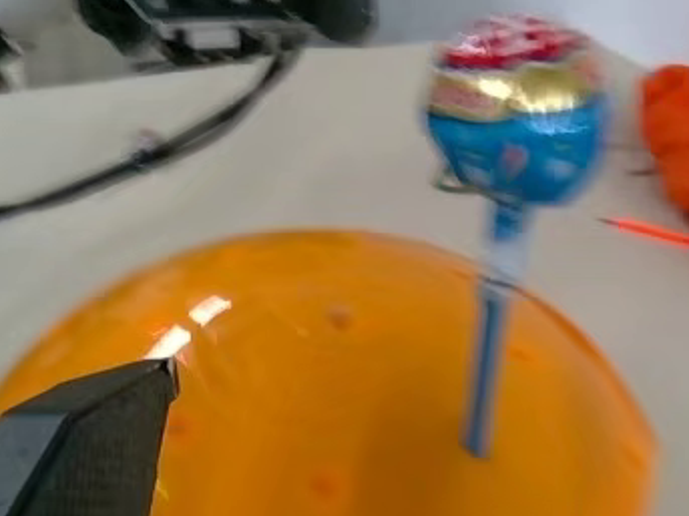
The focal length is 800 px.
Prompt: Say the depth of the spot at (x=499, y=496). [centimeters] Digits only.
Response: 14.5

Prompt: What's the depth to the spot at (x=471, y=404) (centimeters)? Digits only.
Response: 15.4

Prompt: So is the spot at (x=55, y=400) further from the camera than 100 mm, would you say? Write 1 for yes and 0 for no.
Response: 0

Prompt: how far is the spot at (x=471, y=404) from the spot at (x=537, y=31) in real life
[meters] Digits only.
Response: 0.075

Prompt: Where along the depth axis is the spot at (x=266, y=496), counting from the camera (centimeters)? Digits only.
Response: 14.4

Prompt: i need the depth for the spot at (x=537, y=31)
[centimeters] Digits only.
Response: 15.6

